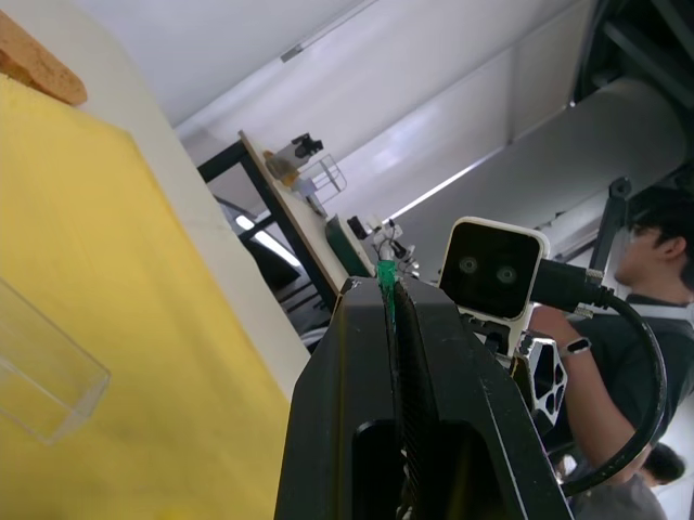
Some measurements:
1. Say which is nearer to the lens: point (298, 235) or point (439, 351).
Point (439, 351) is closer to the camera.
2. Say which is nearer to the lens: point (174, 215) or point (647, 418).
Point (647, 418) is closer to the camera.
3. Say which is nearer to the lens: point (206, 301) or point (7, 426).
Point (7, 426) is closer to the camera.
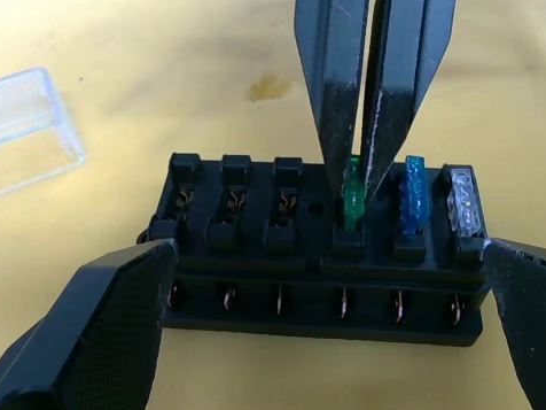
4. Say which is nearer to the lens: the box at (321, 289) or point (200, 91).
The box at (321, 289) is closer to the camera.
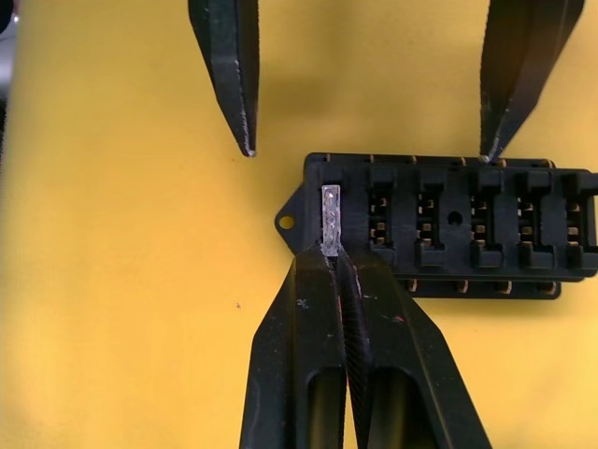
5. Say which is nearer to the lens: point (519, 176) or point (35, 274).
Point (519, 176) is closer to the camera.
